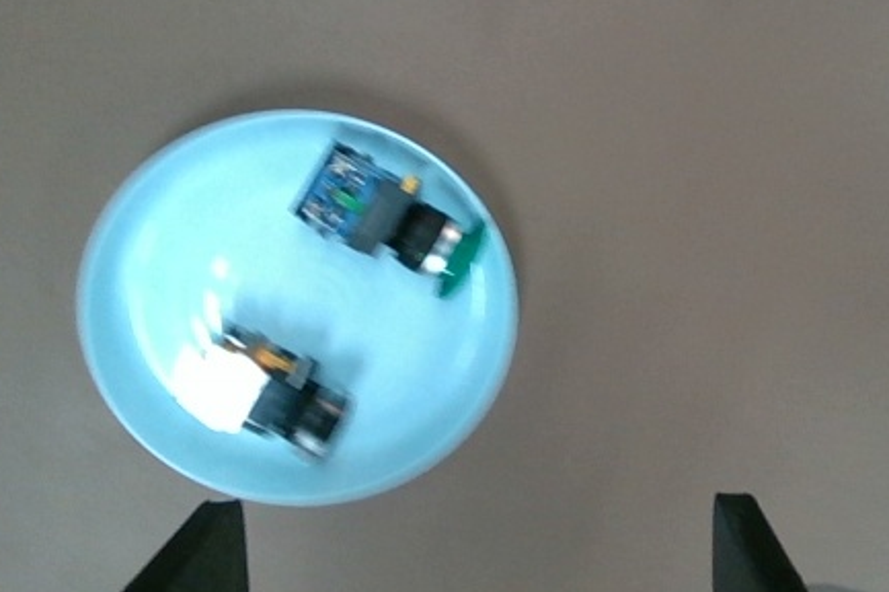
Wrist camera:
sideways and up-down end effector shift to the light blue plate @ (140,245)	Left by 6.3 inches, up by 1.3 inches.
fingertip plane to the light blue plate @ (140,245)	7.2 inches.
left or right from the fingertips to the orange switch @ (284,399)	Left.
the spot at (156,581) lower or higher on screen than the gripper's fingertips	Lower.
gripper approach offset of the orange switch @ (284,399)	7.2 inches.
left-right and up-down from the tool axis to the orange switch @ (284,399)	Left by 3.9 inches, down by 1.4 inches.
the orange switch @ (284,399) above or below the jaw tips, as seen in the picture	Above.
